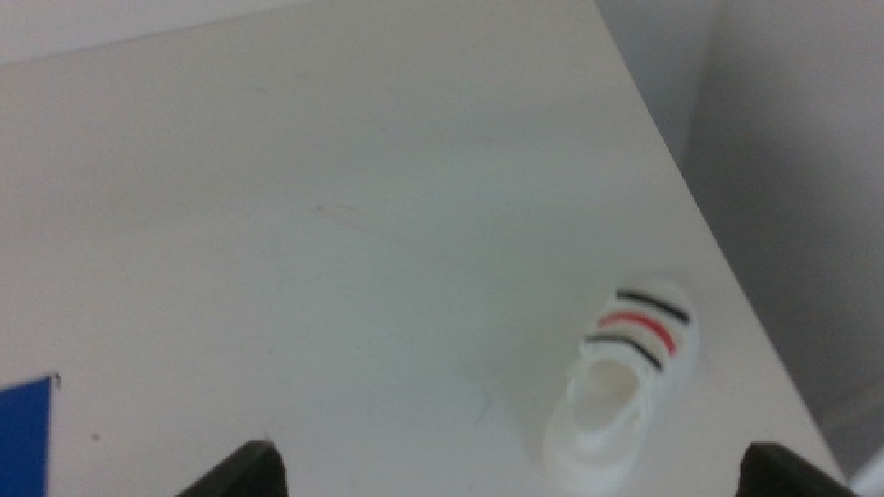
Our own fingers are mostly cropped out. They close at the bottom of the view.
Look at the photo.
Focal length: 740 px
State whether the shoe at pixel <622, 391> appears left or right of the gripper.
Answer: right
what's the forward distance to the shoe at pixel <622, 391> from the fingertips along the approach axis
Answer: roughly 8.6 inches
